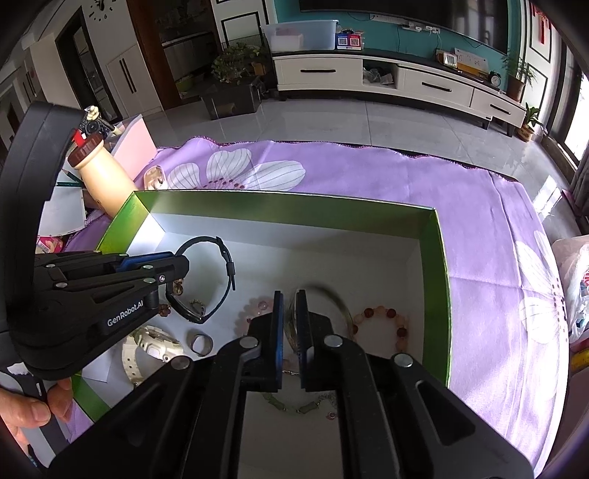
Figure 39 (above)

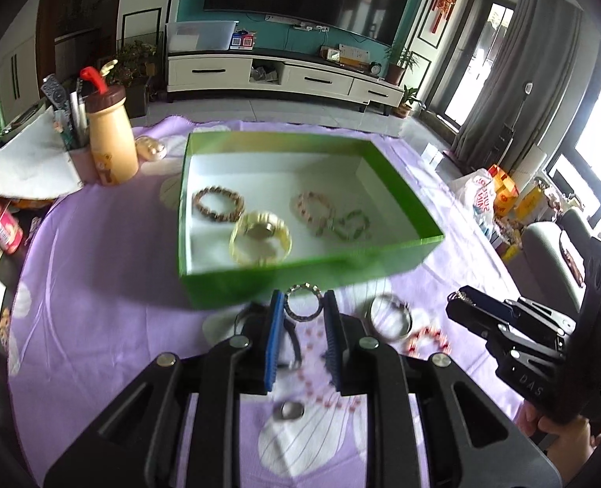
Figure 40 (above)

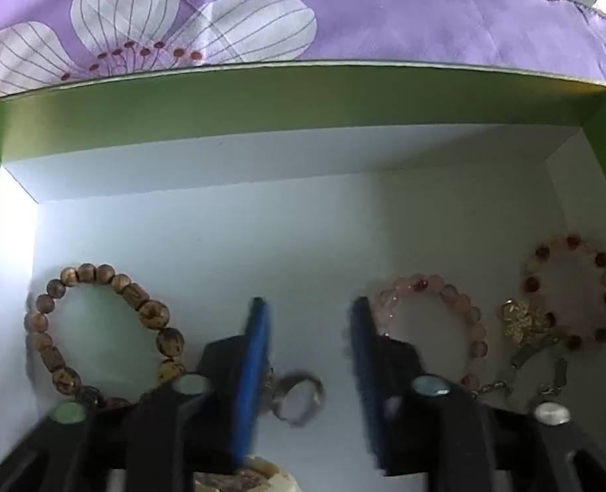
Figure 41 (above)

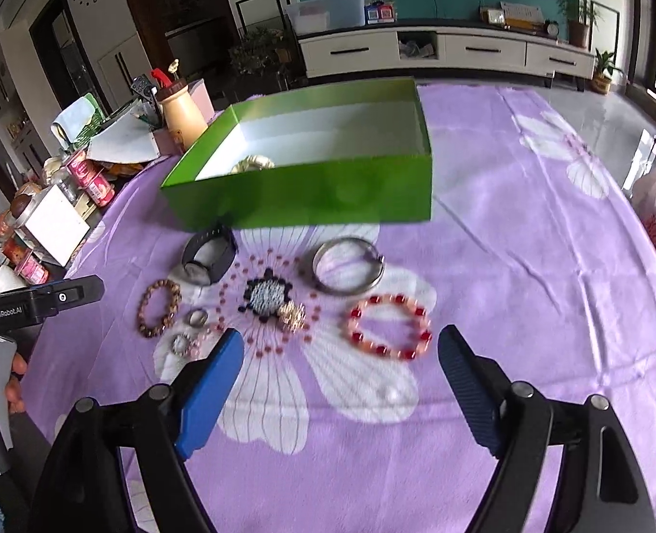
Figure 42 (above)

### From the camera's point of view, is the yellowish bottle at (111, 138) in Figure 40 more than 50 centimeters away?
Nope

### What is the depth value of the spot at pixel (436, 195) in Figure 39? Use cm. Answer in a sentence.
The spot at pixel (436, 195) in Figure 39 has a depth from the camera of 23.5 centimeters.

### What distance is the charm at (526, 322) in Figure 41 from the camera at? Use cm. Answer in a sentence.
The range from the camera to the charm at (526, 322) in Figure 41 is 16.9 centimeters.

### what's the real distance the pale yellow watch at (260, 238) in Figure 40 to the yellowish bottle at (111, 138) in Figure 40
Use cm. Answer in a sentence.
Taking depth into account, the pale yellow watch at (260, 238) in Figure 40 and the yellowish bottle at (111, 138) in Figure 40 are 25.2 centimeters apart.

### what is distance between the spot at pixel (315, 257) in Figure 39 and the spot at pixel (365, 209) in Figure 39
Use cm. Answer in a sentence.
Going straight from the spot at pixel (315, 257) in Figure 39 to the spot at pixel (365, 209) in Figure 39 covers 7.2 centimeters.

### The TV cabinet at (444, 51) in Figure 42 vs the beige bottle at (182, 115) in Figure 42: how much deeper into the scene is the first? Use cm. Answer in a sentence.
Relative to the camera, the TV cabinet at (444, 51) in Figure 42 is deeper than the beige bottle at (182, 115) in Figure 42 by 92.0 centimeters.

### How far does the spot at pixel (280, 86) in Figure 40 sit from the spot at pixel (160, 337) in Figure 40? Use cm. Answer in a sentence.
The 3D distance between the spot at pixel (160, 337) in Figure 40 and the spot at pixel (280, 86) in Figure 40 comes to 186.0 centimeters.

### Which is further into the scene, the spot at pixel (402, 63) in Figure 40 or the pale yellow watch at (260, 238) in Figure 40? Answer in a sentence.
Between the pale yellow watch at (260, 238) in Figure 40 and the spot at pixel (402, 63) in Figure 40, the one that lies farther from the camera is the spot at pixel (402, 63) in Figure 40.

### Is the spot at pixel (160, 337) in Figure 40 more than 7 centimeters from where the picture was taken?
Yep

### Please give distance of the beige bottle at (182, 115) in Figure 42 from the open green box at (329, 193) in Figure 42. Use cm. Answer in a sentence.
The distance of the beige bottle at (182, 115) in Figure 42 from the open green box at (329, 193) in Figure 42 is about 37.2 centimeters.

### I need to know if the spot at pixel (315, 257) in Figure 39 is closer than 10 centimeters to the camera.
Nope

